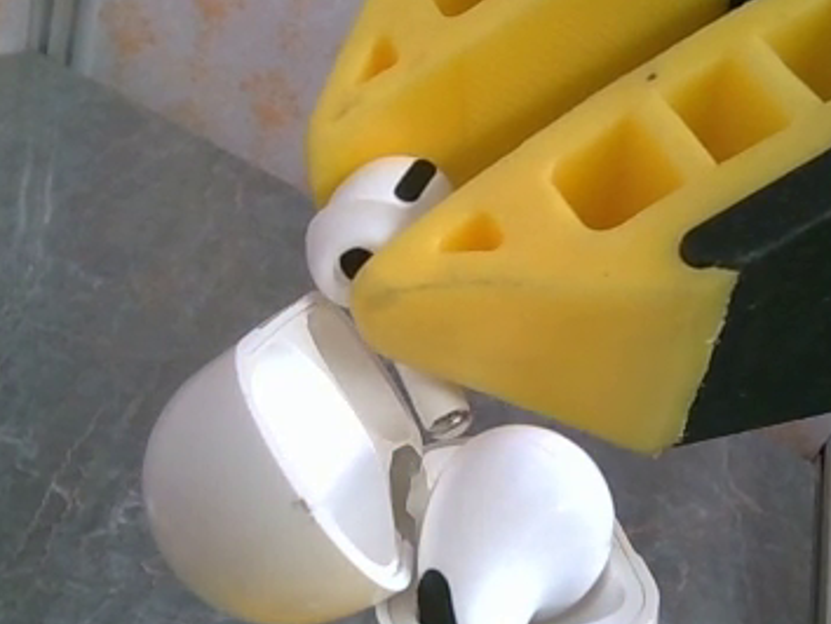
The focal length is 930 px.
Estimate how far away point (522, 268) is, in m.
0.09
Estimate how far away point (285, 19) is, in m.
0.73
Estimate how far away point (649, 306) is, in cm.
8.4
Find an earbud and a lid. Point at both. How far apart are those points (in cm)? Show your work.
Earbud: at (515, 536), depth ≈ 6.7 cm
Lid: at (285, 465), depth ≈ 5.8 cm
Gap across the image ≈ 1.6 cm
Depth gap = 6.7 - 5.8 = 0.9 cm
Distance = √(gap across the image² + depth gap²) = √(1.6² + 0.9²) = 1.8 cm
